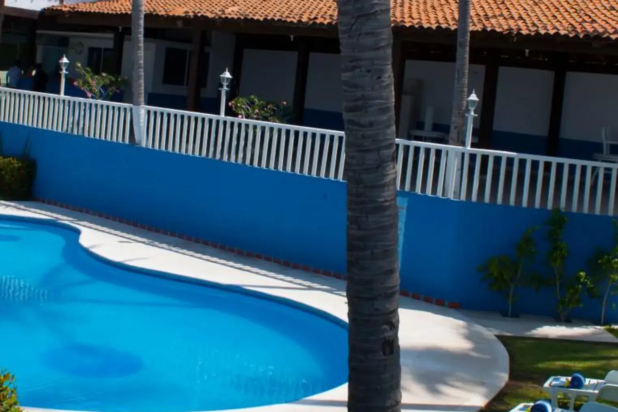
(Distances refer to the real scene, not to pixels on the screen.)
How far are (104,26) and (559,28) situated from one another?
12704mm

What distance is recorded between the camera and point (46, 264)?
16.4 metres

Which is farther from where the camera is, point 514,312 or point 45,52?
point 45,52

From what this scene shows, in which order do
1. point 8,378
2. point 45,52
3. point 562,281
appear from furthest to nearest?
point 45,52 > point 562,281 > point 8,378

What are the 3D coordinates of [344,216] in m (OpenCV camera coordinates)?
(0.55, 0.15, 14.75)

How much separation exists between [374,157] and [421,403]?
18.9ft

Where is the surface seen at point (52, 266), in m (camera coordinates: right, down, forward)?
(-4.28, 1.00, 16.25)

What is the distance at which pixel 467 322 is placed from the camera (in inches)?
522

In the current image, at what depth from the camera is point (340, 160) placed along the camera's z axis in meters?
15.9

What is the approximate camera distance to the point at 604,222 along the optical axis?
1377 cm

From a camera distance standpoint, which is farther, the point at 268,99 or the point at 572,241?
the point at 268,99

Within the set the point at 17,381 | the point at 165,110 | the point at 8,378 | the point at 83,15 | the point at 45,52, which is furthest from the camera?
the point at 45,52

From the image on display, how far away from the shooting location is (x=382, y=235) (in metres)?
4.29

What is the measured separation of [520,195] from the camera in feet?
53.3

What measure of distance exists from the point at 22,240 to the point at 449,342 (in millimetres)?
9132

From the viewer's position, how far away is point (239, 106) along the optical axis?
1895 centimetres

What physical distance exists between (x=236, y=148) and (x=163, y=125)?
2083 millimetres

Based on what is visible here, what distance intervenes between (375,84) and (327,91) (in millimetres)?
18856

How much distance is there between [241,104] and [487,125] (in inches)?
193

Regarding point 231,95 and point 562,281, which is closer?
point 562,281

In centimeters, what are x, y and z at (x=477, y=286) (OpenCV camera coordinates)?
(245, 117, 1417)

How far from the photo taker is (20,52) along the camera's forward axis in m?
25.6

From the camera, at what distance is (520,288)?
46.1ft
